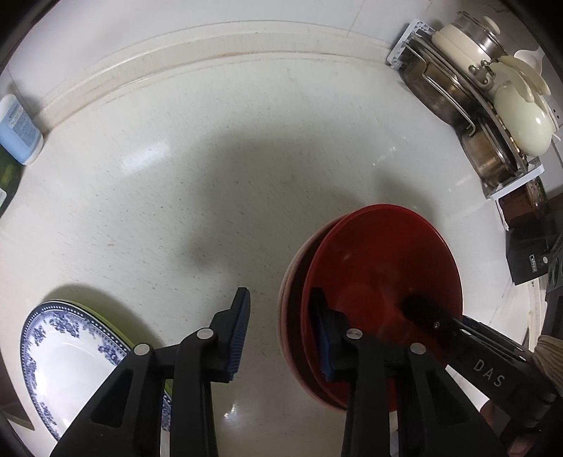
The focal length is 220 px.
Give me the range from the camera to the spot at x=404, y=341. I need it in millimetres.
I'd say 133 millimetres.
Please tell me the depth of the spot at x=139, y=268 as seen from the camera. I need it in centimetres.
15.0 centimetres or so.
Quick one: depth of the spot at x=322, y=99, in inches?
9.6 inches, roughly.
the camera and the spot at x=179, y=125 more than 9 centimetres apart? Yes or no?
Yes.
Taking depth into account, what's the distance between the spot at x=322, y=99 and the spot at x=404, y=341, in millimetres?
That's roughly 292 millimetres.
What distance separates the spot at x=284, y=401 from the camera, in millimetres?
Its depth is about 142 millimetres.
